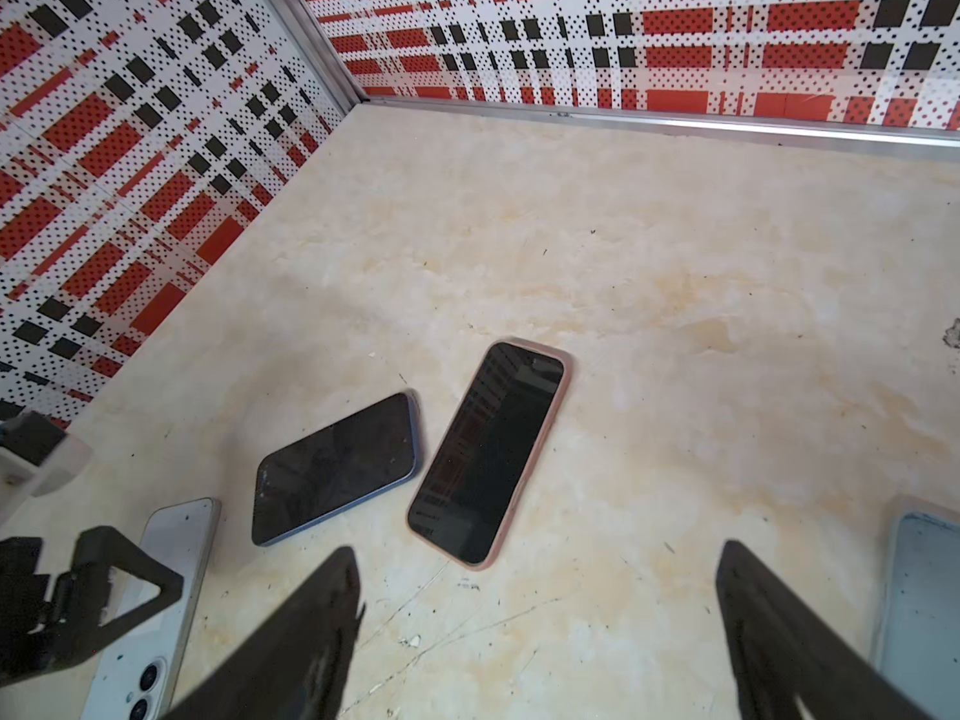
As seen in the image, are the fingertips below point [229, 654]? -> no
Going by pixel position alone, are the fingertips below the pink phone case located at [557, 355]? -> yes
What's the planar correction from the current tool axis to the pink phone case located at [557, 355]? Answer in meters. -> 0.023 to the right and 0.090 down
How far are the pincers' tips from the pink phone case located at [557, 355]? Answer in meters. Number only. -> 0.259
